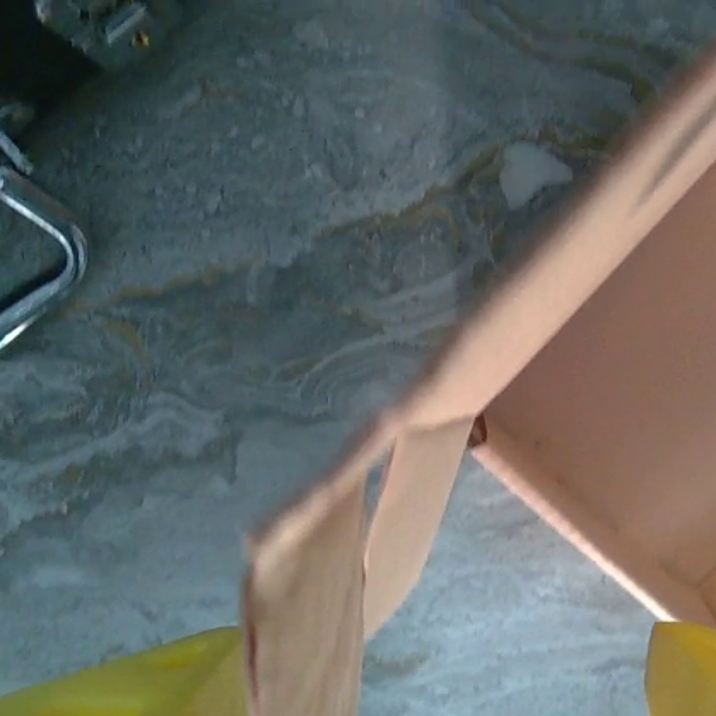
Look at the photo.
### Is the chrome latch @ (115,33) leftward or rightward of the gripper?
left

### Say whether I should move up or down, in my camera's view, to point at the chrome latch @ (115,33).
up

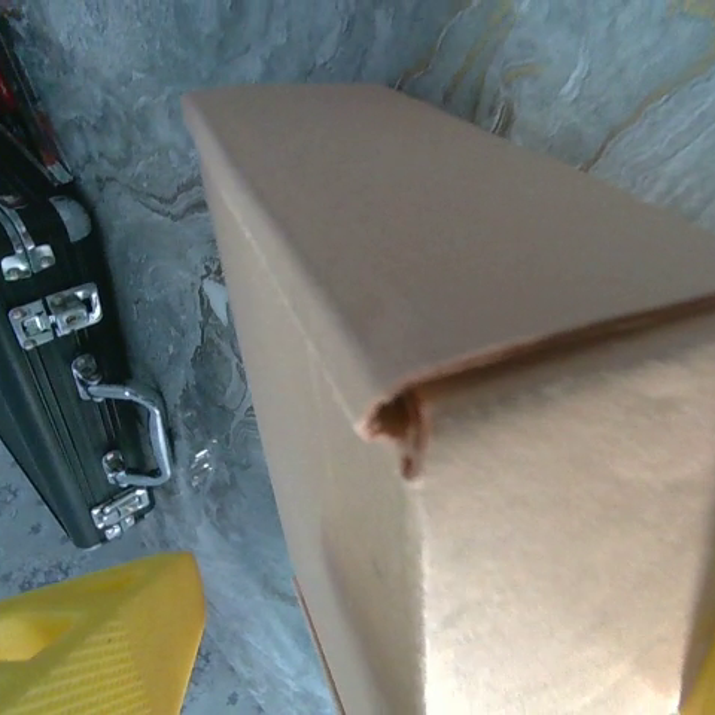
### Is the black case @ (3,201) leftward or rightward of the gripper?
left

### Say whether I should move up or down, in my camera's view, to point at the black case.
up

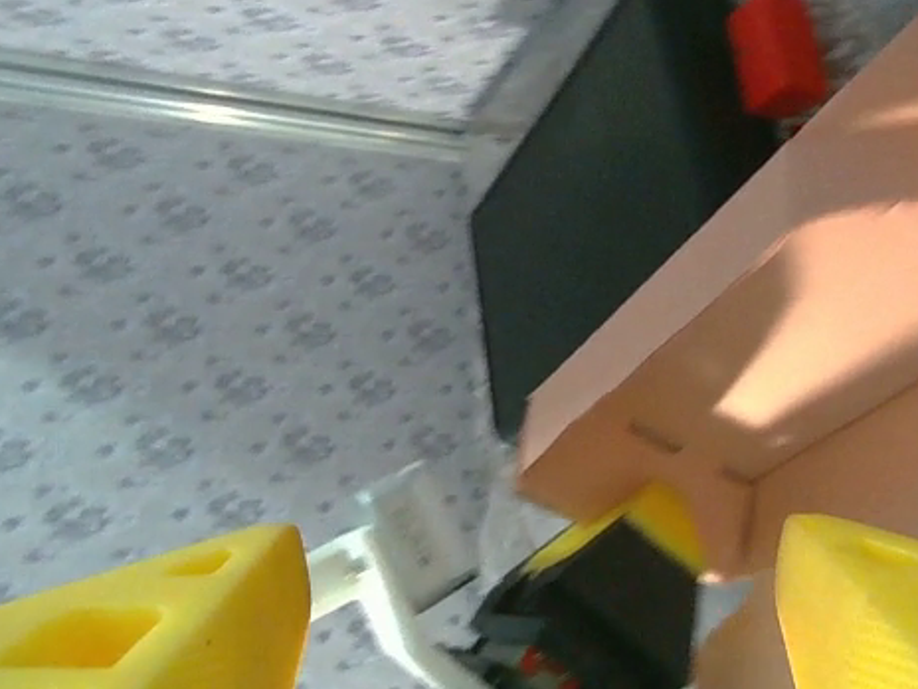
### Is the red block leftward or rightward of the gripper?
right

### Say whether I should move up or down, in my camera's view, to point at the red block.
up

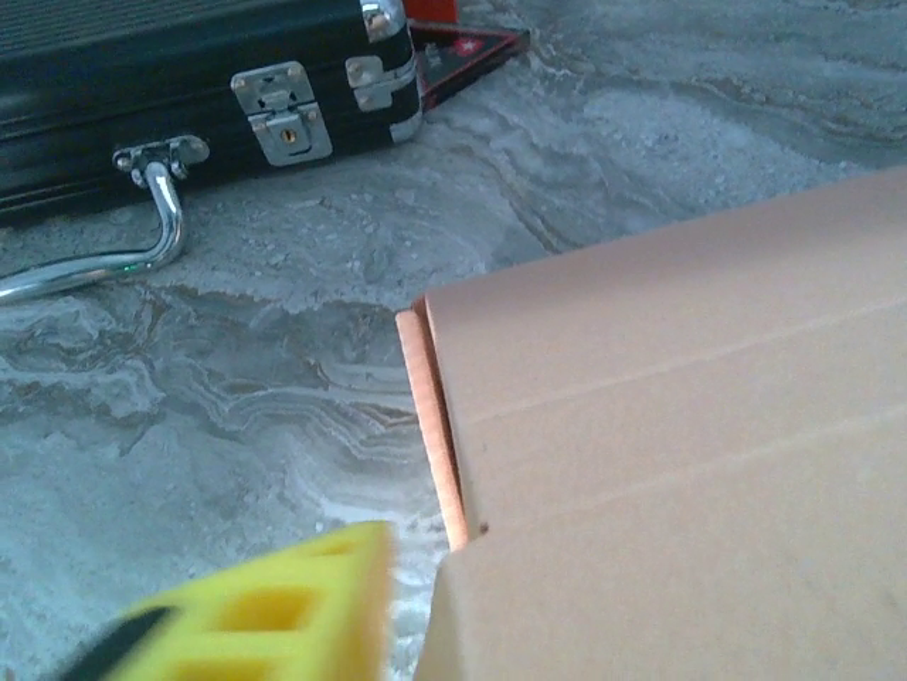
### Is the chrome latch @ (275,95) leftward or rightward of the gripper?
left

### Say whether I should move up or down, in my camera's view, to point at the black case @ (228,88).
up

